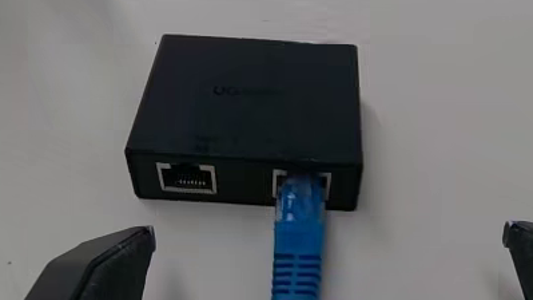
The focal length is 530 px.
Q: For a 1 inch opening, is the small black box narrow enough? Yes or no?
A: No.
